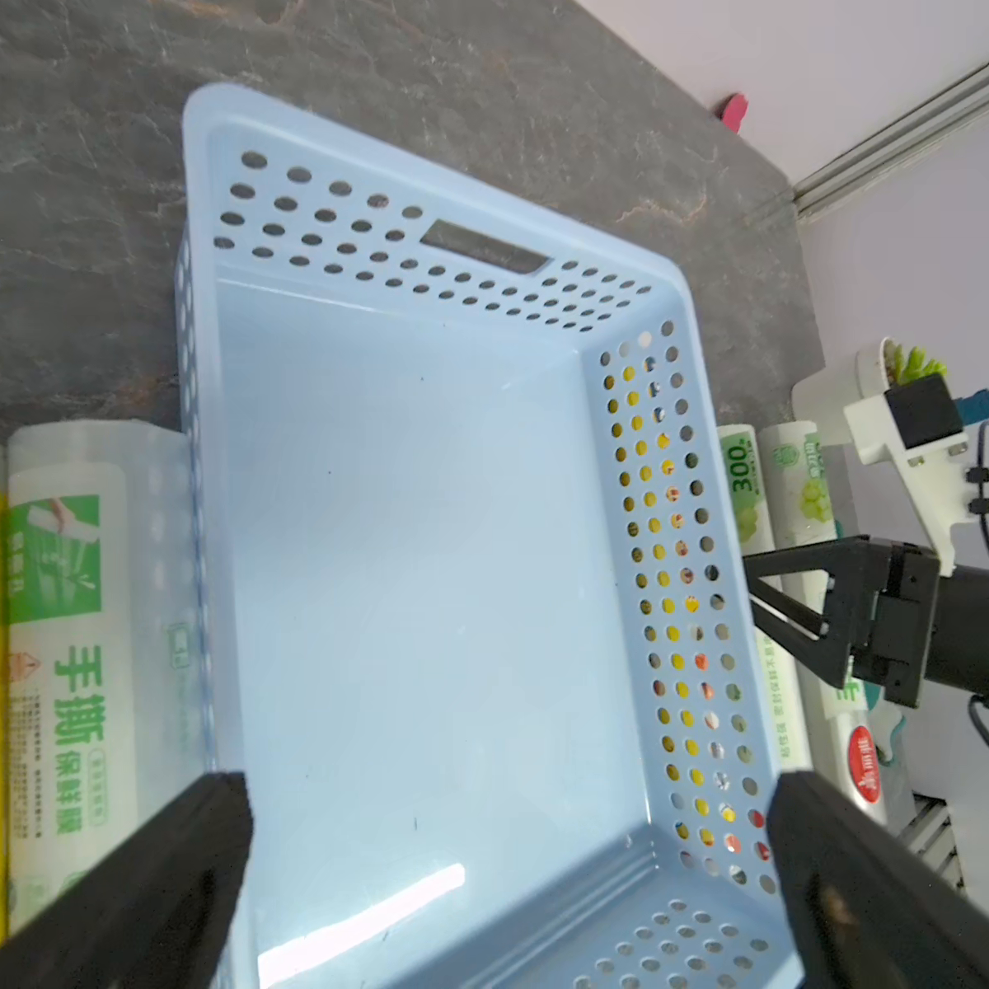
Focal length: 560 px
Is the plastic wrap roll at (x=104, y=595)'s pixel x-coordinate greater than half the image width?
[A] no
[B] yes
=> A
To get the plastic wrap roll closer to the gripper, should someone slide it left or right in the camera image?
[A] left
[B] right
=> B
